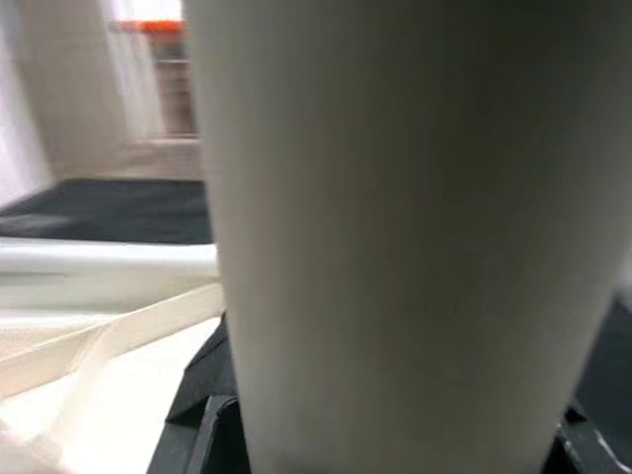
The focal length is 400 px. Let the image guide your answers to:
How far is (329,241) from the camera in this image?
0.148 ft

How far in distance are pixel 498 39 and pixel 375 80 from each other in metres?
0.011

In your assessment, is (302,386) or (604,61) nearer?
(604,61)

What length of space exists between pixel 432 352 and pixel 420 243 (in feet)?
0.051

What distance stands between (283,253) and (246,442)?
0.036m

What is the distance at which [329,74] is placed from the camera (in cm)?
3.8

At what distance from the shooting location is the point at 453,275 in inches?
1.74

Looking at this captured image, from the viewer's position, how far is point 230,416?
0.061m

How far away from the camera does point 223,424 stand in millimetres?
61

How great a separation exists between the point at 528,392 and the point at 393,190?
0.120 feet

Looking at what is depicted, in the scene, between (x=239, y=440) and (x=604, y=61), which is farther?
(x=239, y=440)

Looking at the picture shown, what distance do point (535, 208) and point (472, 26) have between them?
2.0 cm

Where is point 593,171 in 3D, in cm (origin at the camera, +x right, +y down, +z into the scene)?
(2.9, -0.7, 4.1)

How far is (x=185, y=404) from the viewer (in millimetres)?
63

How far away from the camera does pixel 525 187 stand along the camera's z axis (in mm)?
40

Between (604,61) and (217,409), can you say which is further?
(217,409)

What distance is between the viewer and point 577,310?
0.163ft

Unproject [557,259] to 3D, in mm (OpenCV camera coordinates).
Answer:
(27, 3, 45)

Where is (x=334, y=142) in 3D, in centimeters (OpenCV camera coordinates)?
(0.2, -0.9, 4.1)

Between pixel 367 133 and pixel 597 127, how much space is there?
0.075 feet

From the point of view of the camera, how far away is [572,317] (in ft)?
0.164
